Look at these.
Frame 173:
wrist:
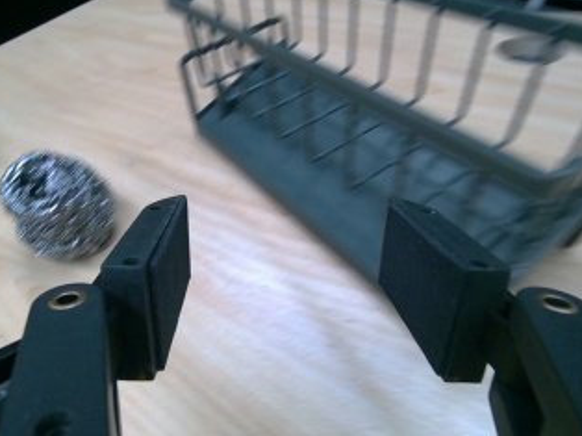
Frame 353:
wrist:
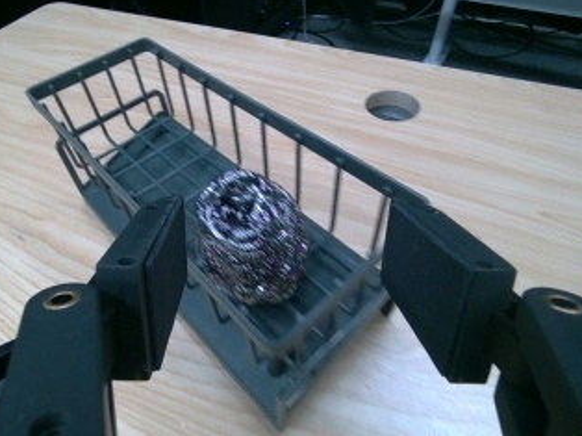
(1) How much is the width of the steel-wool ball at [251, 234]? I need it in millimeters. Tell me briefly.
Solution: The real width of the steel-wool ball at [251, 234] is roughly 51 mm.
